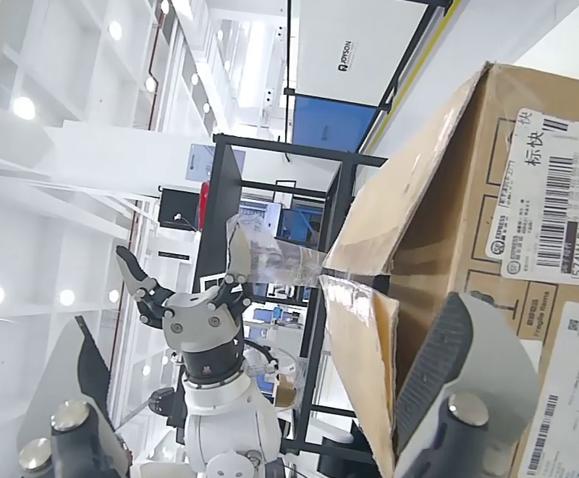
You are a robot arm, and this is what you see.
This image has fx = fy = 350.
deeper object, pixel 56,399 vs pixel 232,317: Pixel 232,317.
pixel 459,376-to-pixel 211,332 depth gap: 25.4 cm.
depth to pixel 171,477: 117.6 cm.
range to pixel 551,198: 18.3 cm.
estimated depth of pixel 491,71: 18.6 cm.
